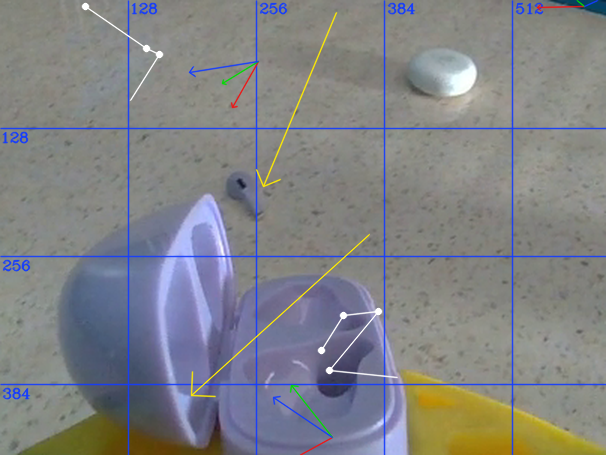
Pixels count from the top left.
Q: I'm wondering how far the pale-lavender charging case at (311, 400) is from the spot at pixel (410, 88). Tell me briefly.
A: ~384mm
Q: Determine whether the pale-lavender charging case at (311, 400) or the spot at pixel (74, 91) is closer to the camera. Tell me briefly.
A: The pale-lavender charging case at (311, 400).
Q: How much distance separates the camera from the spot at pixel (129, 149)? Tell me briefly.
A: It's 364mm away.
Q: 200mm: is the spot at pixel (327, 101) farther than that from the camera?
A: yes
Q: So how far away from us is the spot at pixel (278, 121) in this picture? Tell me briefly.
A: Somewhere near 391mm.
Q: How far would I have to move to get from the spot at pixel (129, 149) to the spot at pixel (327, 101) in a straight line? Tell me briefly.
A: About 141mm, straight-line.
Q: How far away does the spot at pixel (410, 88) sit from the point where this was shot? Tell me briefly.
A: 426mm.
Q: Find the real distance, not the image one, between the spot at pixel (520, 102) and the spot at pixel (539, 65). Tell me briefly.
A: About 67mm, straight-line.
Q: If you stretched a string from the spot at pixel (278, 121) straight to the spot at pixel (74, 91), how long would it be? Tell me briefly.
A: Around 149mm.
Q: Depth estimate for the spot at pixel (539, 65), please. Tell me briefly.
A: 459mm from the camera.
